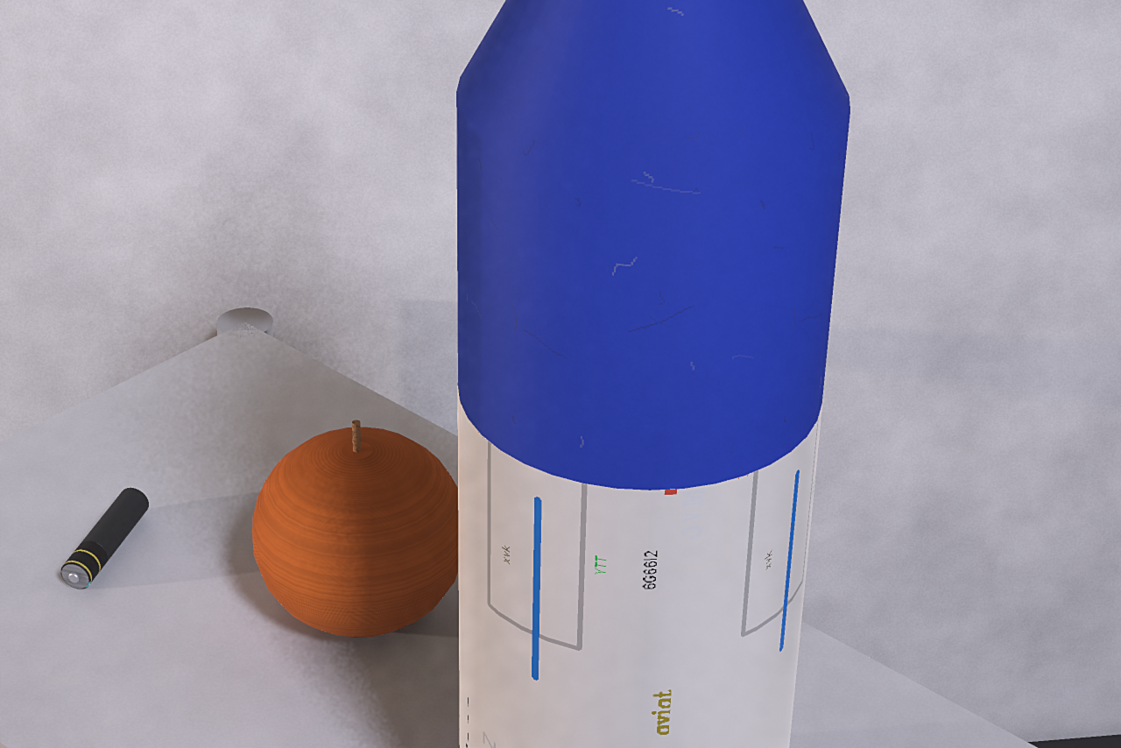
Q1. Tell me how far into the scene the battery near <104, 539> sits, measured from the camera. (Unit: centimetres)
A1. ~73.7 cm.

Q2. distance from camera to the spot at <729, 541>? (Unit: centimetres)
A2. ~52.8 cm.

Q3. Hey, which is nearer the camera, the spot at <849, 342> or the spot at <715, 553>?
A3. The spot at <715, 553>.

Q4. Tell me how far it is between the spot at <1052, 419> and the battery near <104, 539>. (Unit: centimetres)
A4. ~43.8 cm.

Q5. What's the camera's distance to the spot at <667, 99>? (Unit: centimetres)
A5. ~47.2 cm.

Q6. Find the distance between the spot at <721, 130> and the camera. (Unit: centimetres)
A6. ~47.4 cm.

